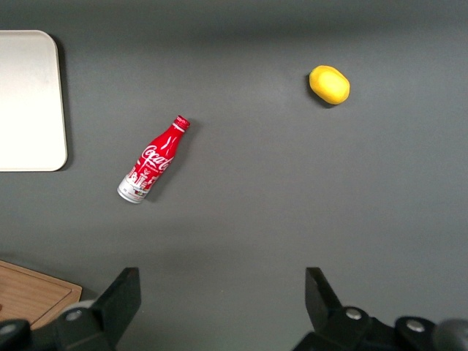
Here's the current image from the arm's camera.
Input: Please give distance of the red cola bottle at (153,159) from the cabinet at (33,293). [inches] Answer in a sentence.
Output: Taking depth into account, the red cola bottle at (153,159) and the cabinet at (33,293) are 14.6 inches apart.
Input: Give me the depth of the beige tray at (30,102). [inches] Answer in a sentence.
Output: From the viewpoint of this photo, the beige tray at (30,102) is 22.0 inches away.
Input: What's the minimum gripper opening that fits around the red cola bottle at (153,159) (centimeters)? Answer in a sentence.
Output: To grasp the red cola bottle at (153,159), the gripper must open about 5.4 centimeters.
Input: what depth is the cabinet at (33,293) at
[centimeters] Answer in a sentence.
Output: Along the camera's viewing axis, the cabinet at (33,293) is 56.2 centimeters out.
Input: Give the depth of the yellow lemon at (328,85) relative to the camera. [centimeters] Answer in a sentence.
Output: The yellow lemon at (328,85) lies at roughly 51.5 centimeters from the camera.
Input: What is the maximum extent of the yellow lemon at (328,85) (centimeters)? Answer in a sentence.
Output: The actual length of the yellow lemon at (328,85) is close to 8.6 centimeters.
